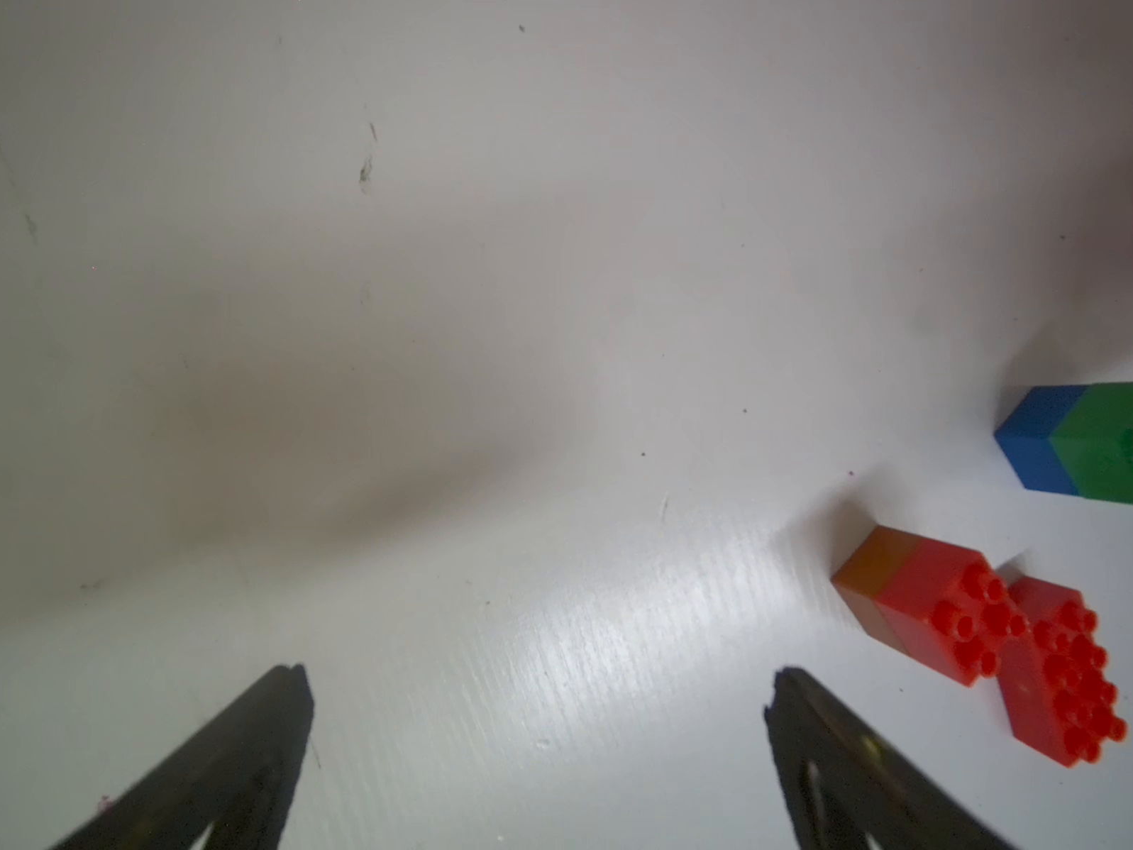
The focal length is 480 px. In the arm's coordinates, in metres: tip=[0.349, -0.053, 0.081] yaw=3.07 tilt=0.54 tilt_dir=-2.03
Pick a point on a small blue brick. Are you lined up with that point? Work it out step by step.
Small blue brick: pixel (1026, 431)
Where the gripper would land: (494, 585)
Offset right in the image ≈ 0.221 m
Offset up in the image ≈ 0.050 m
Image right, in the arm's axes = (cos(yaw), sin(yaw)) = (cos(3.07), sin(3.07)) = (-0.997, 0.072)
Image up, in the arm's axes = (-sin(yaw), cos(yaw)) = (-0.072, -0.997)
Move = offset right * image right + offset up * image up = 0.221 * (-0.997, 0.072) + 0.050 * (-0.072, -0.997) = (-0.224, -0.034) m
New position = tip + move = (0.349, -0.053) + (-0.224, -0.034) = (0.125, -0.087) m
Distance to move = sqrt((-0.224)^2 + (-0.034)^2) = 0.227 m
Lined up (within 0.02 m)? 0.227 >= 0.02, so no
